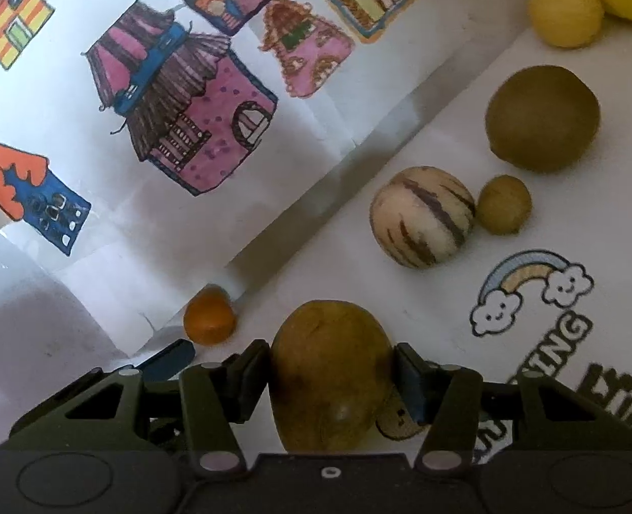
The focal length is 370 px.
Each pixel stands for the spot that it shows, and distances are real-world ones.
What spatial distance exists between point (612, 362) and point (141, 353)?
0.28m

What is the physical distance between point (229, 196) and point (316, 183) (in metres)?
0.06

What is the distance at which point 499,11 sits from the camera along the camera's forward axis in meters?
0.24

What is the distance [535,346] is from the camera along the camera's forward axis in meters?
0.13

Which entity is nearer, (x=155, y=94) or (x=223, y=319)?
(x=155, y=94)

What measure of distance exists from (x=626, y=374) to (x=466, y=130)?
0.18 metres

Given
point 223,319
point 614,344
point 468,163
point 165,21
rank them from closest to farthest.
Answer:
point 614,344, point 165,21, point 468,163, point 223,319

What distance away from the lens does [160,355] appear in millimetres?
242

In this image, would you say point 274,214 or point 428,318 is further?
point 274,214

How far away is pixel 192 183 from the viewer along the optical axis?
20.9 cm

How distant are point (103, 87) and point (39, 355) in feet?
0.63

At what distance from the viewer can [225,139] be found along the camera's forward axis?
0.20m

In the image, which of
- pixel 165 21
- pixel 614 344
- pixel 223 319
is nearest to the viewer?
pixel 614 344

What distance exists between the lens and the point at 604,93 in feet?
0.57

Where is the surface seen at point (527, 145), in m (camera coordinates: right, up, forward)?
(0.104, 0.055, 0.161)

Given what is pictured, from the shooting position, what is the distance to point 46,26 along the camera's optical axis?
0.13m

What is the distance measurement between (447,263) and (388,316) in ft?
0.13

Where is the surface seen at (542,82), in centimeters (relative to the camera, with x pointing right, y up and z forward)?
(11.2, 8.7, 15.0)

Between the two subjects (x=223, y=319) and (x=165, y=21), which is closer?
(x=165, y=21)

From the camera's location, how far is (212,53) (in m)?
0.18

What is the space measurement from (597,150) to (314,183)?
0.563 feet

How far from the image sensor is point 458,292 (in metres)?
0.17

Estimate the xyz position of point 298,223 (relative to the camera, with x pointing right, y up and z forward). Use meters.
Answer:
(-0.012, 0.022, 0.254)
